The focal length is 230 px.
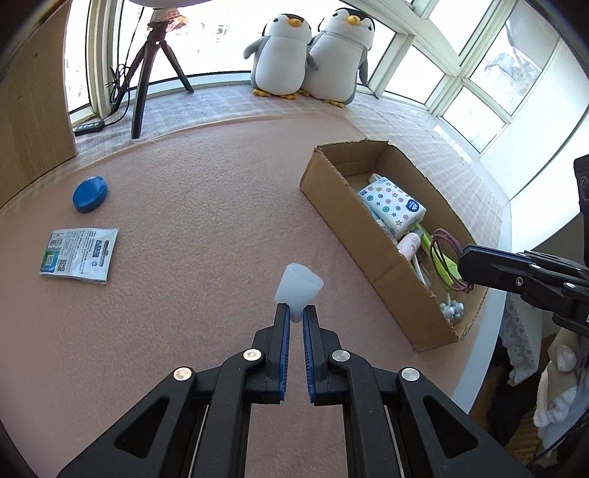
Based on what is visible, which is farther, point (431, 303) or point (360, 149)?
point (360, 149)

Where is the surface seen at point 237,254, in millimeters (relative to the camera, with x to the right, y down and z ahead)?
(-57, 4, 213)

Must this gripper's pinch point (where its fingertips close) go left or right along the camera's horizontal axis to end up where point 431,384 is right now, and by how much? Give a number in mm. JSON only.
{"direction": "right", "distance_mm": 47}

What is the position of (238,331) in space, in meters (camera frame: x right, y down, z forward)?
(-0.049, 0.068, 0.178)

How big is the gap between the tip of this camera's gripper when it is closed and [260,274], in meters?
0.087

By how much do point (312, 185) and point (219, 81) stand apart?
386mm

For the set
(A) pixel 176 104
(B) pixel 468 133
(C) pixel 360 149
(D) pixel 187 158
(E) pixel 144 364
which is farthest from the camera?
(B) pixel 468 133

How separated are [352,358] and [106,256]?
222 mm

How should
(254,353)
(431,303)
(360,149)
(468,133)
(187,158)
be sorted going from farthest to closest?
(468,133) > (360,149) > (187,158) > (431,303) > (254,353)

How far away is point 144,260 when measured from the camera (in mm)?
180

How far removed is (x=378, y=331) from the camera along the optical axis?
21.6cm

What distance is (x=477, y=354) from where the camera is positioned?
24.2 cm

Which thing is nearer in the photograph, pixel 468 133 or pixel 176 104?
pixel 176 104

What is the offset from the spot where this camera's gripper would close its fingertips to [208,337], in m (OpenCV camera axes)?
(-0.072, 0.037, 0.037)

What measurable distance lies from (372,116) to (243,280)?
608 millimetres

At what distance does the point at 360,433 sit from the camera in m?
0.044

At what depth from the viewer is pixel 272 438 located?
0.138 metres

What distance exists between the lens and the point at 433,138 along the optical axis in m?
0.707

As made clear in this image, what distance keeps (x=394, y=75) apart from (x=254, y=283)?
43.20 inches

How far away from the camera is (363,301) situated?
0.229 m

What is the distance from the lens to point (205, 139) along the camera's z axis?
28.5cm

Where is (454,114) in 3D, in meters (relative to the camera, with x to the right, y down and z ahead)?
(1.042, -0.902, 1.020)

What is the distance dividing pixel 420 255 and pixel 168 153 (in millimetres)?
369

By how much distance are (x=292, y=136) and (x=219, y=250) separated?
24.3 cm

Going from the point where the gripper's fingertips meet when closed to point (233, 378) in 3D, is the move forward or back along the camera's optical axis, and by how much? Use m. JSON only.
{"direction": "back", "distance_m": 0.064}

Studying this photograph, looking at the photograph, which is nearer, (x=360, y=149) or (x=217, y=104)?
(x=360, y=149)

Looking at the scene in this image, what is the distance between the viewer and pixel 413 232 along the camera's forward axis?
23.4cm
